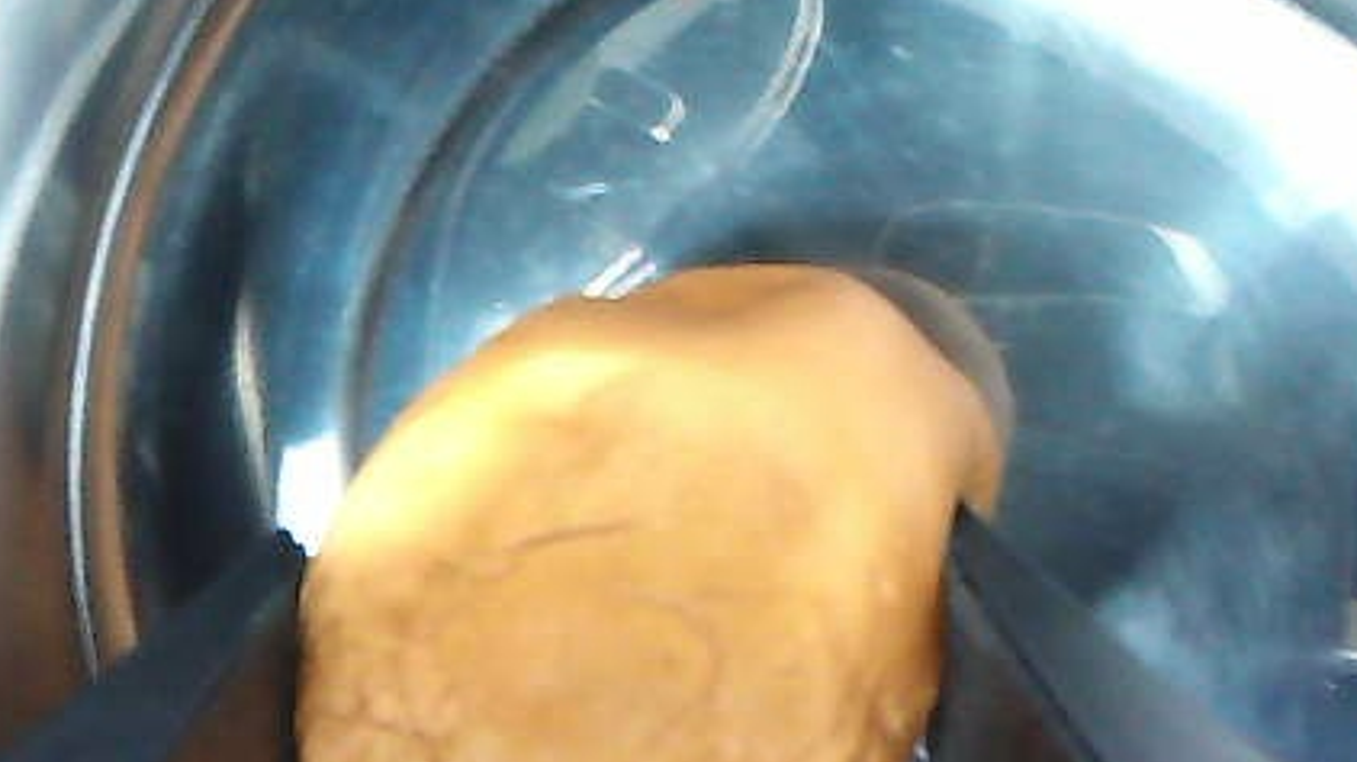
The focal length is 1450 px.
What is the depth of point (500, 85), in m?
0.167
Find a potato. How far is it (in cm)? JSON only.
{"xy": [625, 606], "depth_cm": 10.0}
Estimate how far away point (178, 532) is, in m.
0.170
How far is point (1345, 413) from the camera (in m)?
0.139
